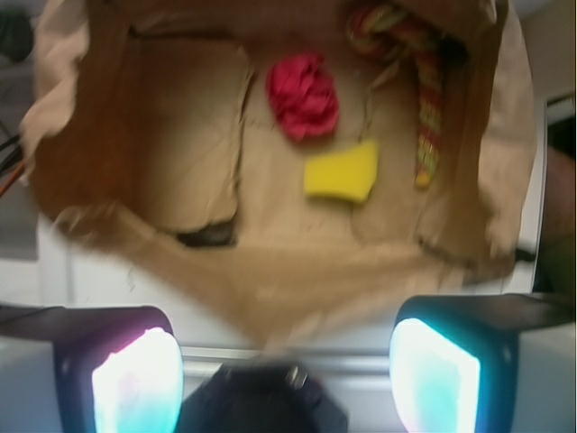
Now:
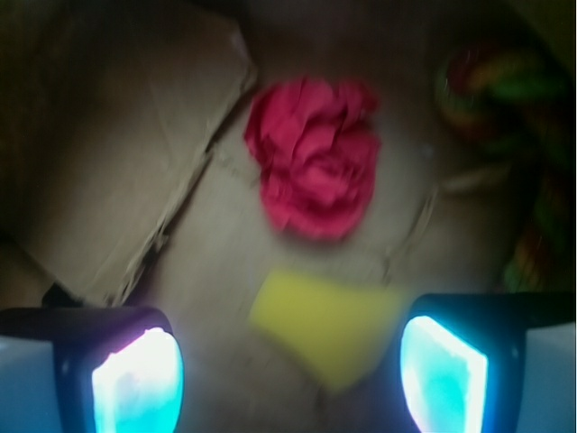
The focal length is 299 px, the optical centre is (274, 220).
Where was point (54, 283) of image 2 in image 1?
[178, 233]
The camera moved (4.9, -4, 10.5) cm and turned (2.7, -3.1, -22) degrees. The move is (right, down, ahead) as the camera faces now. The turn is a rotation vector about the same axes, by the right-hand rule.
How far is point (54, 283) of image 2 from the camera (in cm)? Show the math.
Match in image 1: (178, 233)
Lens distortion: too large to triangulate
Depth ≈ 15.5 cm
